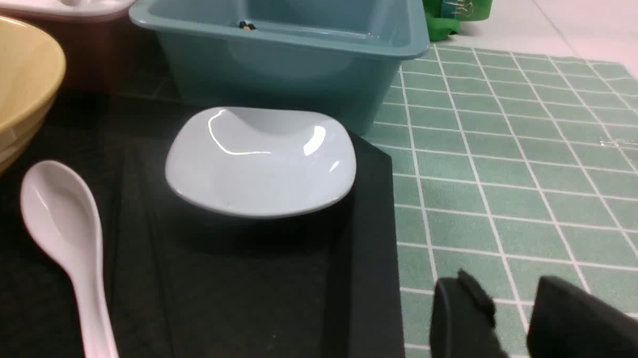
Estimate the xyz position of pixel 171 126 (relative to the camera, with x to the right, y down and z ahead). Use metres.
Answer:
(-0.122, -0.043, 0.401)

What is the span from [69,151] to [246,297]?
0.656 ft

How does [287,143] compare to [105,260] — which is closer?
[105,260]

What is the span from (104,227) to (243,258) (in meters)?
0.093

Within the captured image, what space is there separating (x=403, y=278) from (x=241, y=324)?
0.335 feet

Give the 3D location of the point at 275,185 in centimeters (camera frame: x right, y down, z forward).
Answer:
(-3.1, 0.5, 34.1)

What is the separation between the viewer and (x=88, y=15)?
356 mm

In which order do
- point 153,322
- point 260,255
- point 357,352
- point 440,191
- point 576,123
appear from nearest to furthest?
point 357,352, point 153,322, point 260,255, point 440,191, point 576,123

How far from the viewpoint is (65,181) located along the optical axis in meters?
0.294

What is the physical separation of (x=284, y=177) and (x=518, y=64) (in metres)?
0.373

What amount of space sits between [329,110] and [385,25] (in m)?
0.205

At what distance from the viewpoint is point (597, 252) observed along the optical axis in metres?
0.323

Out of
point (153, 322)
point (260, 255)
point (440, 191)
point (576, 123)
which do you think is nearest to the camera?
point (153, 322)

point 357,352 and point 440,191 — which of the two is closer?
point 357,352

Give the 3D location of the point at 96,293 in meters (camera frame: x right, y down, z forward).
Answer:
(-0.118, 0.061, 0.258)

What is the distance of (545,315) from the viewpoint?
9.9 cm

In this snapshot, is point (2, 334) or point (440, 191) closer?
point (2, 334)

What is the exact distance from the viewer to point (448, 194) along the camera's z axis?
0.365 m

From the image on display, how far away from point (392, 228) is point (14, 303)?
21.0 cm

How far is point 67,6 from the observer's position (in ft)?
1.168

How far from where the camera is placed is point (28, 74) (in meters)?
0.309

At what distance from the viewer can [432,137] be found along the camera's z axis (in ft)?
1.412

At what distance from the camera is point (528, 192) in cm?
37.3
